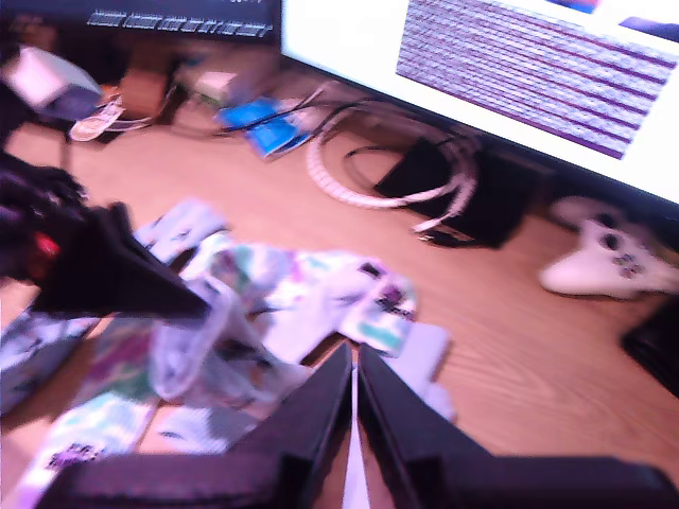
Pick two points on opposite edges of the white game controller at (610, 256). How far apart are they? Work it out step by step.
Actual span: about 7.7 cm
Edges: (607, 295), (613, 228)
Span in pixels = sqrt((613 - 607)^2 + (295 - 228)^2) = 67 px
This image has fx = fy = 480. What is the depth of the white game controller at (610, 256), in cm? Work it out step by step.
Depth = focal length * actual span / span in pixels = 480 * 7.7 / 67 = 55.2 cm
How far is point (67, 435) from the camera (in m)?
0.394
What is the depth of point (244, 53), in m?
0.725
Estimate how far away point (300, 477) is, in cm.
6.6
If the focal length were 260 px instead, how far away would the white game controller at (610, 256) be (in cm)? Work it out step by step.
Depth = focal length * actual span / span in pixels = 260 * 7.7 / 67 = 29.9 cm
